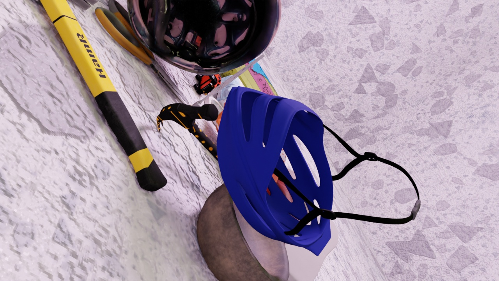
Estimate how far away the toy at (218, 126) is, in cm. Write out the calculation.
Opposite edges: (219, 113), (276, 183)
Physical size ≈ 18.6 cm
Size in pixels = √((276 − 219)² + (183 − 113)²) = 90 px
Focal length ≈ 360 px
Depth = focal length × physical size / size in pixels = 360 × 18.6 / 90 = 74.4 cm
